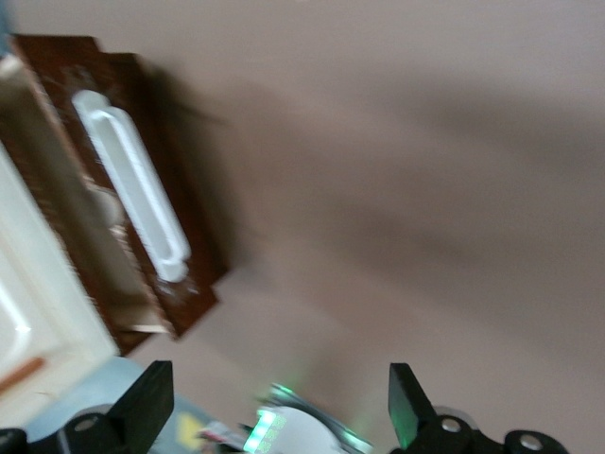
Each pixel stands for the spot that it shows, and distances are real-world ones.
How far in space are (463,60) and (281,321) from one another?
463 mm

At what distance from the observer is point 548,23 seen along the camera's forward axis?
0.294 meters

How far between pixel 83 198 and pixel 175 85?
19.1cm

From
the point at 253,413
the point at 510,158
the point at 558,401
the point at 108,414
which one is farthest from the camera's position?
the point at 253,413

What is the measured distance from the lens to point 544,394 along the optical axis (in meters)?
0.455

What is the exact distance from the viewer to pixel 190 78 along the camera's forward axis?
48.0cm

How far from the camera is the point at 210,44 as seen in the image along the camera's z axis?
443 mm

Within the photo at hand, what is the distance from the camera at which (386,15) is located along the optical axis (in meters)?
0.346

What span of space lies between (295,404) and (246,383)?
12.0 cm

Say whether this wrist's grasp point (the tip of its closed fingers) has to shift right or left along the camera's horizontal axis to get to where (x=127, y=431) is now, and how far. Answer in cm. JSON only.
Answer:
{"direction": "left", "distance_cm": 4.2}

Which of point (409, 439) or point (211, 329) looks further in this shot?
point (211, 329)

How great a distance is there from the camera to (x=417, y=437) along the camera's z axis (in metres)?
0.101

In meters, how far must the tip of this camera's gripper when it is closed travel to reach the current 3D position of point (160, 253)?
0.294

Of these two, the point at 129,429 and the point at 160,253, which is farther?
the point at 160,253

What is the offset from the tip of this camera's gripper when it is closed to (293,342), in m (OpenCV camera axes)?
(-0.008, 0.140, 0.474)

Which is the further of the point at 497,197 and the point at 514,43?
the point at 497,197

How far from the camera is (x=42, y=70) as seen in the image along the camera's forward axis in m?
0.354

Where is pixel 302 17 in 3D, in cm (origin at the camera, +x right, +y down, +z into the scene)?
(-0.2, -22.4, 38.1)

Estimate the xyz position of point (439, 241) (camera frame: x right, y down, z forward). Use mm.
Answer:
(156, 11, 427)

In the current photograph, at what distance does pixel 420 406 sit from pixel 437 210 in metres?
0.327

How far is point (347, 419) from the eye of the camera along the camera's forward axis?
0.668m

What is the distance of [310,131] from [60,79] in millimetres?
266

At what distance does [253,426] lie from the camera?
2.807 feet

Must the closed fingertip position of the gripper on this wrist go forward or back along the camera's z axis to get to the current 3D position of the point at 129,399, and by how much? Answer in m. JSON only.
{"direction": "back", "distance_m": 0.048}

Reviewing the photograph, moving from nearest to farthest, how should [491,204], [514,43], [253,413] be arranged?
[514,43] → [491,204] → [253,413]

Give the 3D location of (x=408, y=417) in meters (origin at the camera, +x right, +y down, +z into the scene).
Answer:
(0.033, 0.060, 0.118)

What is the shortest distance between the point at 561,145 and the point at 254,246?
405 millimetres
